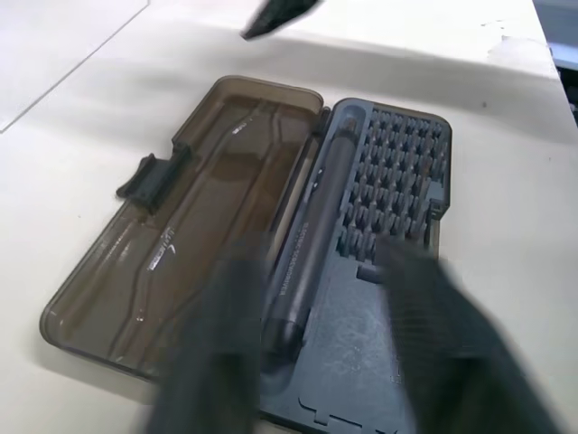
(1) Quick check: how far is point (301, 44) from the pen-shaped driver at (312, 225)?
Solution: 22.4 centimetres
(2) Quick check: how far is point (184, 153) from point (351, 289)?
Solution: 13.5 centimetres
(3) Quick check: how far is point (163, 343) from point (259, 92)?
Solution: 19.0 centimetres
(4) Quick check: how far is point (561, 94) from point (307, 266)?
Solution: 29.7 centimetres
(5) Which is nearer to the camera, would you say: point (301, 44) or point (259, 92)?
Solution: point (259, 92)
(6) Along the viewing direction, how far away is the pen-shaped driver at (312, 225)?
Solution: 17.6 centimetres
